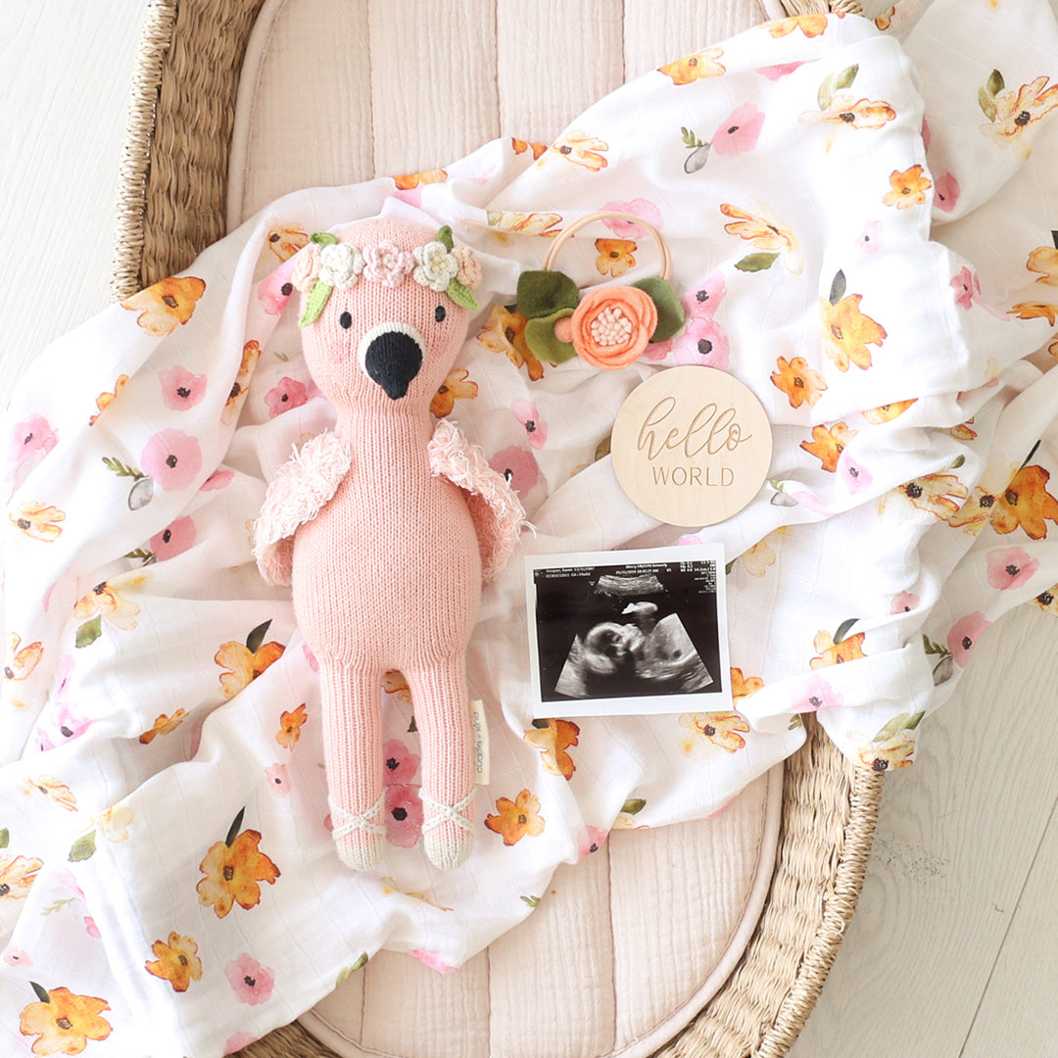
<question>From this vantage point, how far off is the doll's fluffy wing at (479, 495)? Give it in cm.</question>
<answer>77.4</answer>
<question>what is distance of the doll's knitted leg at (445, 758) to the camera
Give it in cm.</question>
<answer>76.7</answer>
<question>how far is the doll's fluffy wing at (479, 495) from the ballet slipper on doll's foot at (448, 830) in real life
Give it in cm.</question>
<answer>17.8</answer>
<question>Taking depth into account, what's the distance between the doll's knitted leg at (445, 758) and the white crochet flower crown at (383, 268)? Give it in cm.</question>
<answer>25.6</answer>
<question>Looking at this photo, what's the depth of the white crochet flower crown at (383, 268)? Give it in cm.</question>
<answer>73.4</answer>
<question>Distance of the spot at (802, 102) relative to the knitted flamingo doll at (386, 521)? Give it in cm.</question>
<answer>31.9</answer>
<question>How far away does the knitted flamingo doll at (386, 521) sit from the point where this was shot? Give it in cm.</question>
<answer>74.2</answer>
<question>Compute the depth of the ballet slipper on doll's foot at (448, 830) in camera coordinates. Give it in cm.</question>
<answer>77.0</answer>
